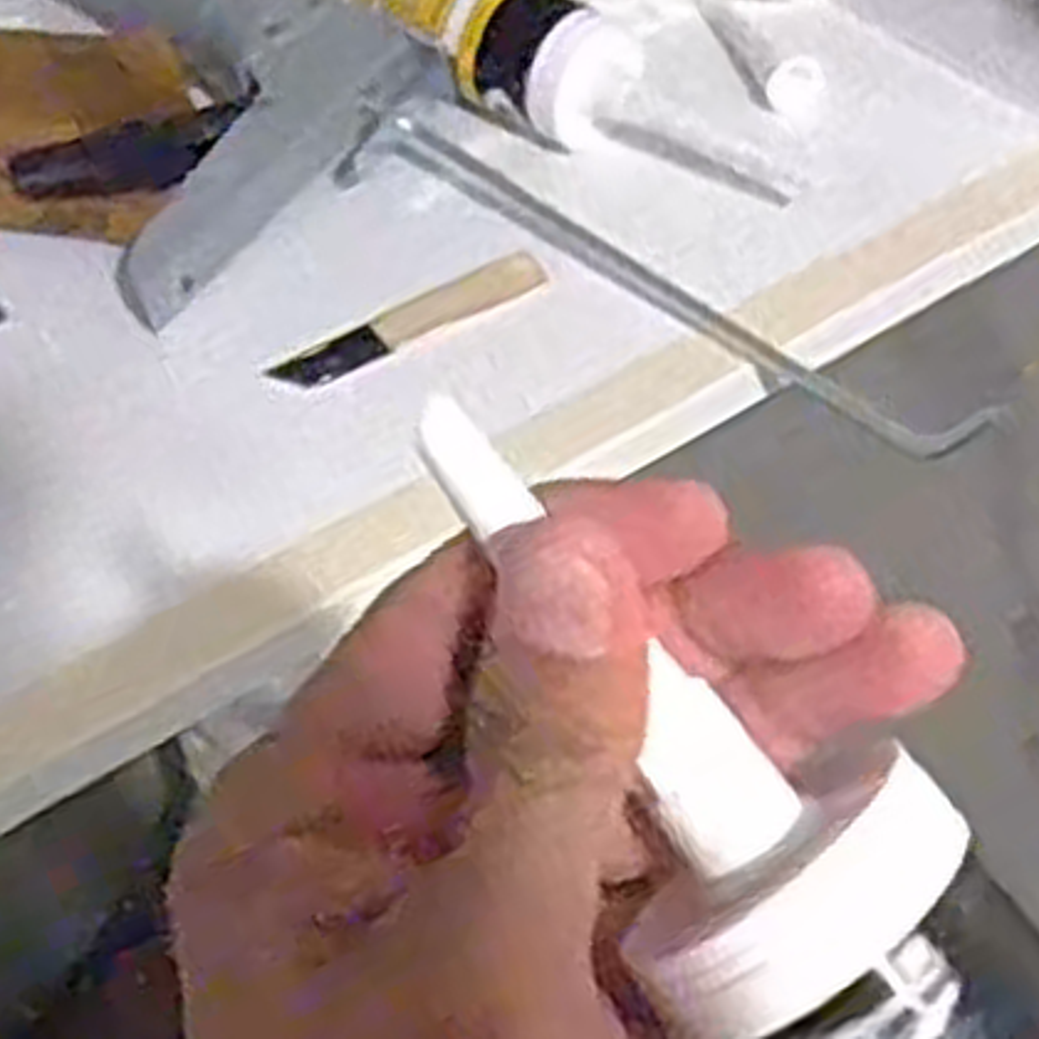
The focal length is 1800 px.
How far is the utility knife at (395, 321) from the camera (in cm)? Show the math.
Edge pixels: (282, 381), (542, 263)
Real size across the line of sight ≈ 9.5 cm
Size in pixels = √((542 − 282)² + (381 − 263)²) = 286 px
Depth = focal length × real size / size in pixels = 1800 × 9.5 / 286 = 59.8 cm
